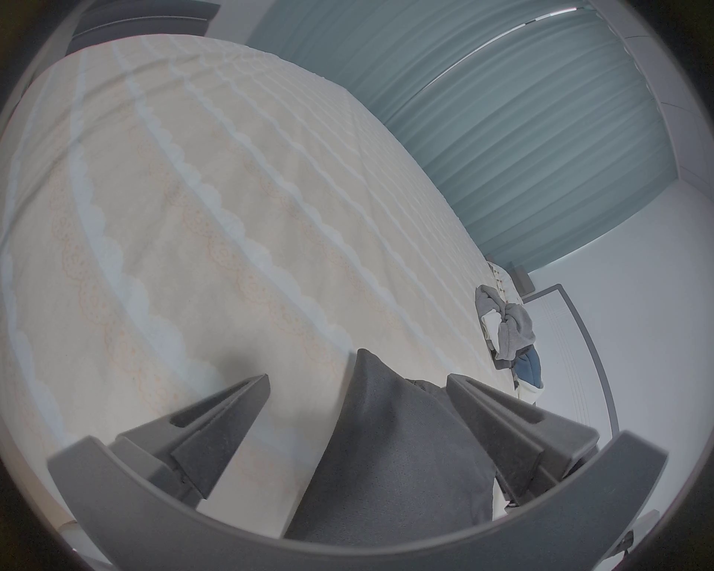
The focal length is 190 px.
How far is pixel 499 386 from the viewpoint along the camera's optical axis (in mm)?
372

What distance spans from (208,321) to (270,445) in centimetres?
7.3

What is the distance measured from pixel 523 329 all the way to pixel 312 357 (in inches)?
20.85

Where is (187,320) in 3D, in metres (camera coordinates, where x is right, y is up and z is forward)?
(-0.085, -0.017, 0.078)

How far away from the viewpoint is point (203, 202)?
0.105m

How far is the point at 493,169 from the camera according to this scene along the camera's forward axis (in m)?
1.034

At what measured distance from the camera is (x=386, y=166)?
1.425 ft

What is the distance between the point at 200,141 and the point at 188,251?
0.385 feet

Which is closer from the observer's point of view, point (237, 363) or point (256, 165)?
point (237, 363)

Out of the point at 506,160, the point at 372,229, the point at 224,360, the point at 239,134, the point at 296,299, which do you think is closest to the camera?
the point at 224,360

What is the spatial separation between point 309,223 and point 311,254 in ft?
0.109

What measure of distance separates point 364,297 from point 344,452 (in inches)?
4.81

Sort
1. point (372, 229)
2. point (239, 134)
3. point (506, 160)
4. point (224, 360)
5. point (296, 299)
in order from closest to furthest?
1. point (224, 360)
2. point (296, 299)
3. point (239, 134)
4. point (372, 229)
5. point (506, 160)

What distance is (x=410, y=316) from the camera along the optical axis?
0.214 m

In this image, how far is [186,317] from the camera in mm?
78

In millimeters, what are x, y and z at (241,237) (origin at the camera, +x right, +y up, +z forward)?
(-78, 33, 117)

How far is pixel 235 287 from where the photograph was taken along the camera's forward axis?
104 mm

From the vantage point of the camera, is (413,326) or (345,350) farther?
(413,326)

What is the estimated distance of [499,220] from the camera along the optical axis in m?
1.227

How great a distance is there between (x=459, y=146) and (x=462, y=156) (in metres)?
0.073

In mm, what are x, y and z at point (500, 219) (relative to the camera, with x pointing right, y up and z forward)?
(1116, 509, 1222)

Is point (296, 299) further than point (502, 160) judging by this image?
No

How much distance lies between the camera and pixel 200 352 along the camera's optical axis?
7.7cm
